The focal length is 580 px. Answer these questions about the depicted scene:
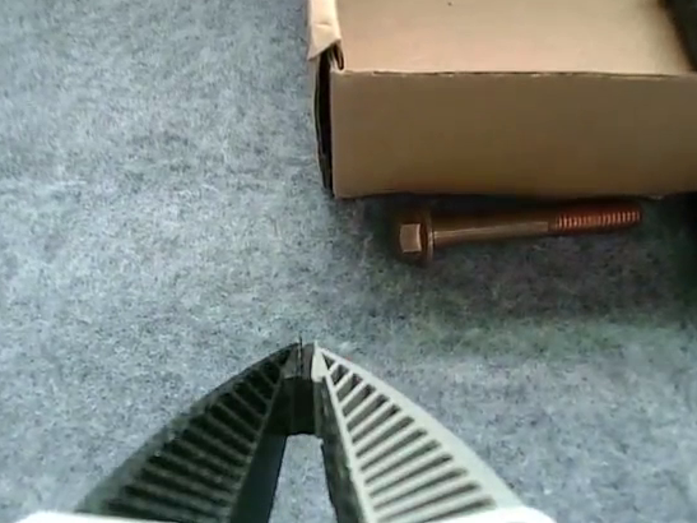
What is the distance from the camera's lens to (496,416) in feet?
0.488

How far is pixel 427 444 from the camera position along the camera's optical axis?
0.094 metres

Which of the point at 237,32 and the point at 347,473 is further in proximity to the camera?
the point at 237,32

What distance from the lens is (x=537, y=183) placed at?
154 mm

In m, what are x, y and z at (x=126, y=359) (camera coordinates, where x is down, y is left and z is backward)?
(0.025, 0.056, -0.144)

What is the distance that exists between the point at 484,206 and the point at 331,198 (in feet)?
0.135

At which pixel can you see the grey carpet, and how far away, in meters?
[79, 158], 0.160 meters

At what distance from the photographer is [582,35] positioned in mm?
179

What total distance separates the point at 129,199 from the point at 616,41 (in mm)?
151

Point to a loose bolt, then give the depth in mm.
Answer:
(505, 226), 152 mm

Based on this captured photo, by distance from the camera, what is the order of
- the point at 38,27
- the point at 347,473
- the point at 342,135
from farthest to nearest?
the point at 38,27
the point at 342,135
the point at 347,473

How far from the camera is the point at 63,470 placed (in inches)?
5.34

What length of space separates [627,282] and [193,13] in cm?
14.9

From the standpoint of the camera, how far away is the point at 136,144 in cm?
16.2

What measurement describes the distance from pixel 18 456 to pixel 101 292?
43 mm

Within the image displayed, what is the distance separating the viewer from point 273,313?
0.150m

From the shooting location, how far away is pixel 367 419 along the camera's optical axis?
0.331 feet

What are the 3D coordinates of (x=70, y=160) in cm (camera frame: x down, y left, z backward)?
(-2.9, 7.8, -16.0)

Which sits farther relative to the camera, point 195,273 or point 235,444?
point 195,273
